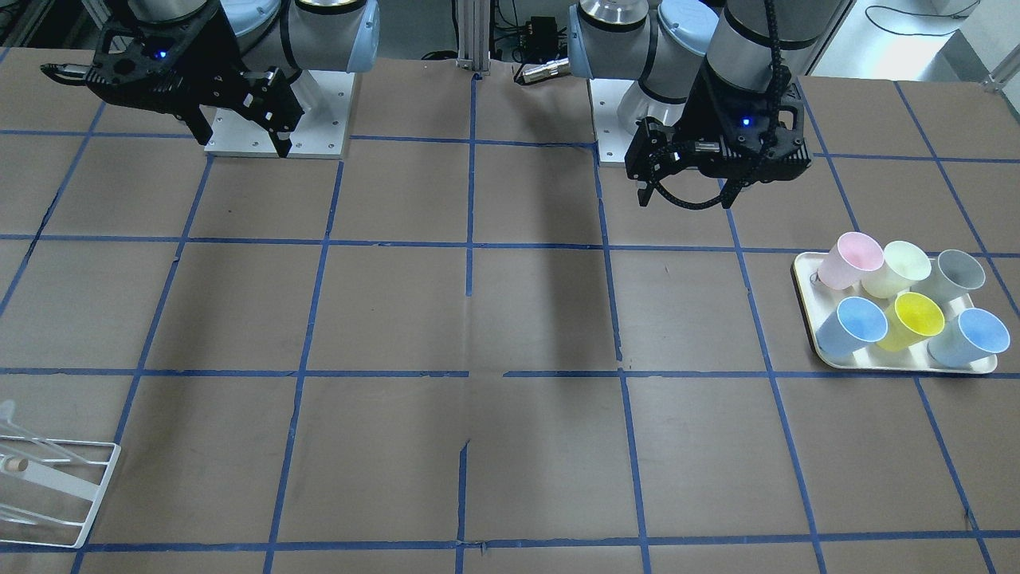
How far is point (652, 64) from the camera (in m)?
0.95
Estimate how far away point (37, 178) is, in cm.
99.3
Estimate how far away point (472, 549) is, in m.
0.73
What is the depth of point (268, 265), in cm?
93.1
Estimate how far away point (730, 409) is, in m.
0.84
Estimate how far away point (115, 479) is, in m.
0.75
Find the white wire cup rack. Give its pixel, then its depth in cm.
(51, 491), 73.5 cm
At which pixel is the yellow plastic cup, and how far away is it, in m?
(912, 317), 0.890 m
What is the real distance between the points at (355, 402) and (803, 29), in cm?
71.1
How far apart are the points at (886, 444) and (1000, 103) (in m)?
0.91
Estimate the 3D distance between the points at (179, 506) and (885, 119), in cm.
145.6
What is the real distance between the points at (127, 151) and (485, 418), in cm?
84.6
